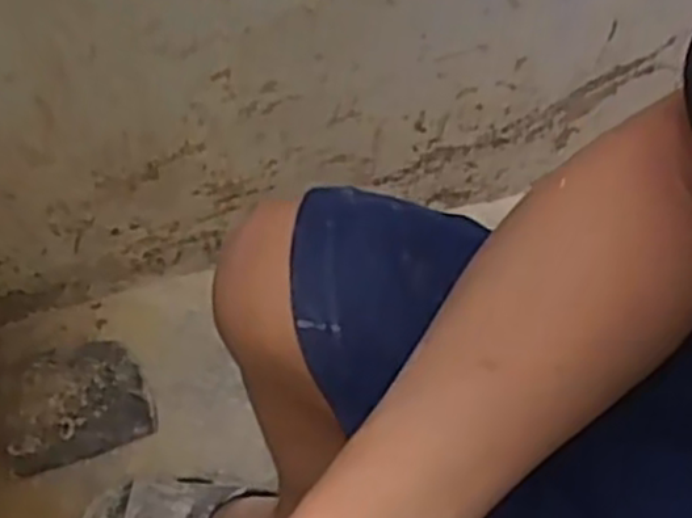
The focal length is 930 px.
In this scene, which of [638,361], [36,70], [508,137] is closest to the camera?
[638,361]

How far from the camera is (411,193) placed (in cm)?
102.2

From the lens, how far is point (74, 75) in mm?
710

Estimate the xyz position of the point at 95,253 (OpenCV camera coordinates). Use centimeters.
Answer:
(-25.2, -0.4, 92.5)

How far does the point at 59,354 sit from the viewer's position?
0.975 meters

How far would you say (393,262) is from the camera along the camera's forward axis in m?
0.442

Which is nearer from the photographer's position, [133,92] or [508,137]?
[133,92]

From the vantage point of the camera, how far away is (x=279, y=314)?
438 millimetres

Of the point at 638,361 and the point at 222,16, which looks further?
the point at 222,16

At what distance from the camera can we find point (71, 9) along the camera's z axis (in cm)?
65.5

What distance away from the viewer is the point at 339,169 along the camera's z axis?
95.0 cm

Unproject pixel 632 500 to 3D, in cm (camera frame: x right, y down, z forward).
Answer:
(13.7, 11.7, 44.9)

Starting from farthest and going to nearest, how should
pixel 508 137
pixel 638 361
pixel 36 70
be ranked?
1. pixel 508 137
2. pixel 36 70
3. pixel 638 361

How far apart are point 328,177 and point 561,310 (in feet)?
1.932

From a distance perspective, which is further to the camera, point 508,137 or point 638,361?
point 508,137

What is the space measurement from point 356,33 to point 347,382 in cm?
41.7

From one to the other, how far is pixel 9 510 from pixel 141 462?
138 mm

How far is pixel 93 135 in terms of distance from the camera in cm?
77.8

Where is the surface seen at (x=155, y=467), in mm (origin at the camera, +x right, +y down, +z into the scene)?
(-196, 215, 931)

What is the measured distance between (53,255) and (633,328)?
0.652m

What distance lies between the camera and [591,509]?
457 mm

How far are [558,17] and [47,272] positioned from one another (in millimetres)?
533

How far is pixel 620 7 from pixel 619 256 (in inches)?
20.67
